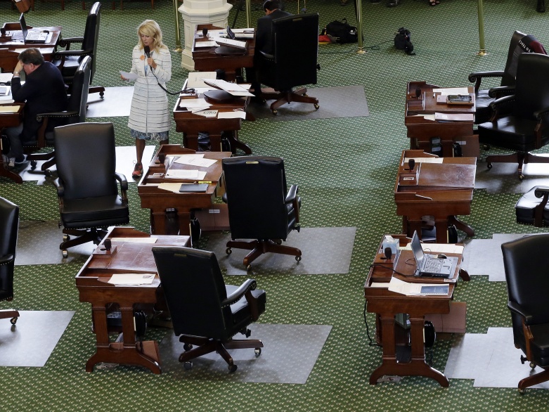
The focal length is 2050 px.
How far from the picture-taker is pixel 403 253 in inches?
581

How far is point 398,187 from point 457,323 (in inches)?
71.0

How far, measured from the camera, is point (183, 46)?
90.5 ft

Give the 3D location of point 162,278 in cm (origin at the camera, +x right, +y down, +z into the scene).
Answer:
(-77, 50, 1404)

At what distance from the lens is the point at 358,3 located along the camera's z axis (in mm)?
26208

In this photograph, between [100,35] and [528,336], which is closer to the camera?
[528,336]

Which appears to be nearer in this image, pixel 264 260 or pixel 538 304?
pixel 538 304

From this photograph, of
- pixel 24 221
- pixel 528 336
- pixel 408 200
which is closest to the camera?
pixel 528 336

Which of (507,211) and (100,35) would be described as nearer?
(507,211)

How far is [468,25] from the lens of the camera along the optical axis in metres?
28.4

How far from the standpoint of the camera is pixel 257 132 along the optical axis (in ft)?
74.4

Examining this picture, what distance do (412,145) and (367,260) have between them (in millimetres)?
2841

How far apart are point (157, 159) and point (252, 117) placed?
5.13 meters

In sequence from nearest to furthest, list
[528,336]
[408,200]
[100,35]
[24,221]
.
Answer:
[528,336]
[408,200]
[24,221]
[100,35]

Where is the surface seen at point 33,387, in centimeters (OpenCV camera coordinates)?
(-172, 130, 1463)

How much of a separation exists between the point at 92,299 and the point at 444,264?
2.47 metres

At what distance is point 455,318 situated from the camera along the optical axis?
15092 millimetres

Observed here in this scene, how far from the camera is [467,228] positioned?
17.9 m

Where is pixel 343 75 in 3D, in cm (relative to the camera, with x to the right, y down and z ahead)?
(86, -162, 2554)

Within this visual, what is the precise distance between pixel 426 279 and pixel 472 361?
3.00 feet

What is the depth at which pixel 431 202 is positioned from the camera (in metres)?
16.2

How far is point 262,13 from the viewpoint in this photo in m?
29.7

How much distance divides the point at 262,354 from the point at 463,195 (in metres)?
2.27
